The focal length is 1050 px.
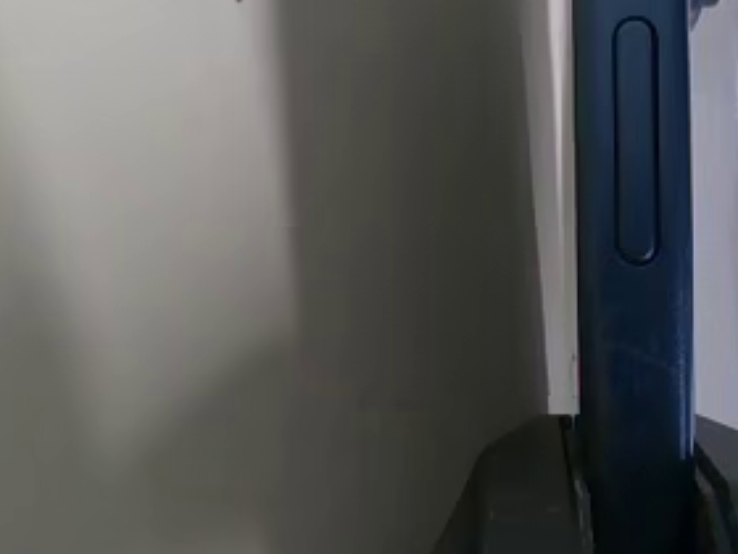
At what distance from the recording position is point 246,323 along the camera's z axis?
0.102 metres

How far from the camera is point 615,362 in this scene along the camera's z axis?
0.254 ft

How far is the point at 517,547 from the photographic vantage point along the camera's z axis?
70 mm

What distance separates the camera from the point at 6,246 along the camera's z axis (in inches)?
3.34

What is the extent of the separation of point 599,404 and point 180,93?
47 mm

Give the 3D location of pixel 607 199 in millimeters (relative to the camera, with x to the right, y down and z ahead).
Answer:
(18, -6, 78)

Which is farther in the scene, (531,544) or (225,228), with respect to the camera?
(225,228)

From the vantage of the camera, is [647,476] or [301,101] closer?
[647,476]

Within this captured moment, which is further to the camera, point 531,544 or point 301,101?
point 301,101

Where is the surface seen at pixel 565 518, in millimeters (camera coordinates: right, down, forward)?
(14, 18, 73)

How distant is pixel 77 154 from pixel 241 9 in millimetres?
25

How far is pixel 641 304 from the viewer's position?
77 millimetres

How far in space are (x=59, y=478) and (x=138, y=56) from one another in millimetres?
37

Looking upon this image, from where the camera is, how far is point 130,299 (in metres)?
0.092

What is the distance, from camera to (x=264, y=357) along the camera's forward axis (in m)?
0.103

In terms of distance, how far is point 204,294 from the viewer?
9.8 cm

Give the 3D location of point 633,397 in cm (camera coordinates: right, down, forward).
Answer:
(2.0, 0.9, 7.7)

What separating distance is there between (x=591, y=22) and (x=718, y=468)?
0.036m

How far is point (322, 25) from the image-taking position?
11.4 centimetres
